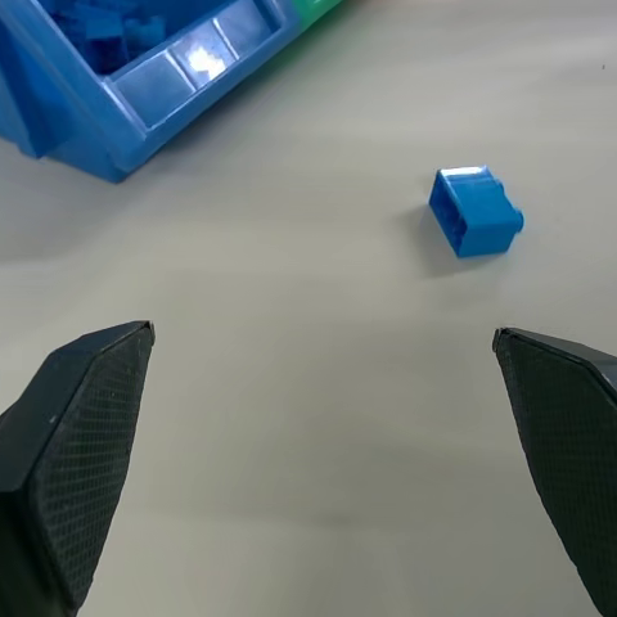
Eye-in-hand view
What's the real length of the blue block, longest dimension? around 0.036 m
